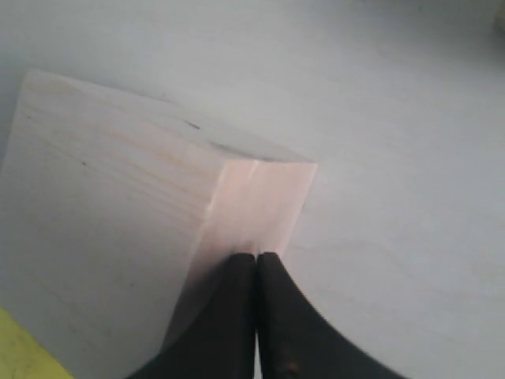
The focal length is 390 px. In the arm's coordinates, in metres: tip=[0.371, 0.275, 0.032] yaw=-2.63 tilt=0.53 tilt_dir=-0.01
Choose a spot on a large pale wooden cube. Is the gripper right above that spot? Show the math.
Large pale wooden cube: at (130, 193)
Where the gripper would land: (309, 242)
Error right in the image ≈ -0.028 m
Error up in the image ≈ 0.028 m
Image right, in the arm's axes = (cos(yaw), sin(yaw)) = (cos(-2.63), sin(-2.63)) = (-0.872, -0.490)
Image up, in the arm's axes = (-sin(yaw), cos(yaw)) = (0.490, -0.872)
Move = error right · image right + error up · image up = -0.028 · (-0.872, -0.490) + 0.028 · (0.490, -0.872) = (0.038, -0.011) m
New position = tip + move = (0.371, 0.275) + (0.038, -0.011) = (0.409, 0.264) m
Distance to move = √(0.038² + (-0.011)²) = 0.040 m
Lined up (within 0.02 m)? 0.040 ≥ 0.02, so no
